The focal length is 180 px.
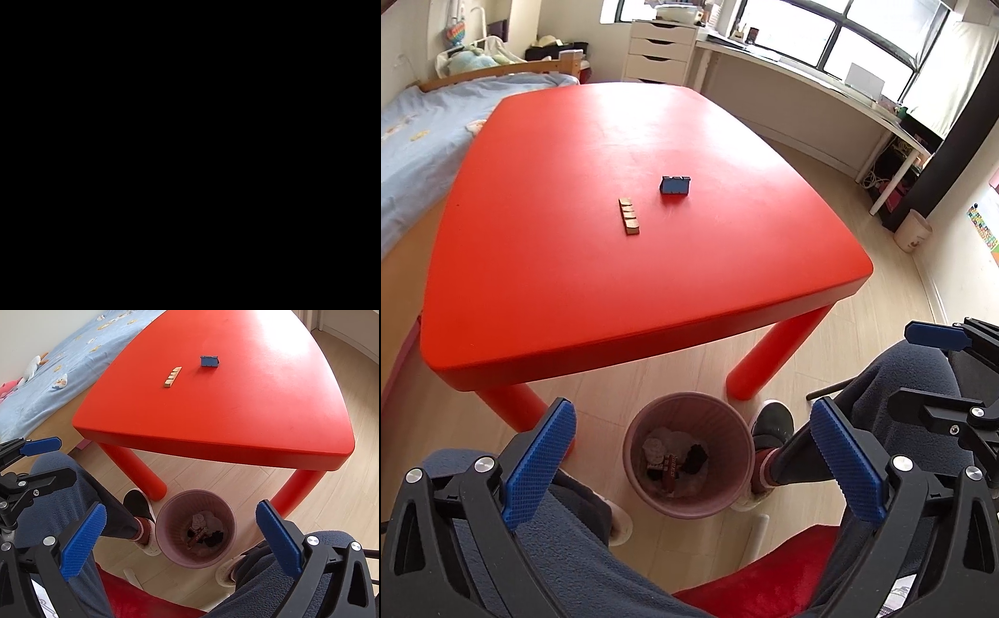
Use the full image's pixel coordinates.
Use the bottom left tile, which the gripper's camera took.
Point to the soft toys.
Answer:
(9, 388)

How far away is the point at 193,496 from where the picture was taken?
1.652ft

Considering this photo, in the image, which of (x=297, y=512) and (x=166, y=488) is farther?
(x=166, y=488)

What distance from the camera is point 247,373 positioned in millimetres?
267

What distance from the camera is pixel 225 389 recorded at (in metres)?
0.26

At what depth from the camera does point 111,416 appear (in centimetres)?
28.9

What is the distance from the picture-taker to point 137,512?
2.098ft

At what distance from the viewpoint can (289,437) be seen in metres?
0.20

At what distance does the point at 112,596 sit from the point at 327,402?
50.5 centimetres

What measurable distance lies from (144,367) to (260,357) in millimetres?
244

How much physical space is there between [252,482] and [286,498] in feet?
0.87

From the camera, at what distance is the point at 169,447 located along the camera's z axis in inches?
10.07

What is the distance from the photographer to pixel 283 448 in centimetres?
19.6

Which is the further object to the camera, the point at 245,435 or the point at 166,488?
the point at 166,488

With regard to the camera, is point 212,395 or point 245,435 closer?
point 245,435

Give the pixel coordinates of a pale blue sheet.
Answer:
(68, 358)

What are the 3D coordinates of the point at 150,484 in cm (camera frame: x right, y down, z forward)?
(-13.4, 7.1, 61.5)

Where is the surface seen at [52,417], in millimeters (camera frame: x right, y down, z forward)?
(-584, -188, 589)

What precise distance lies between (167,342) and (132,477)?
1.349 feet
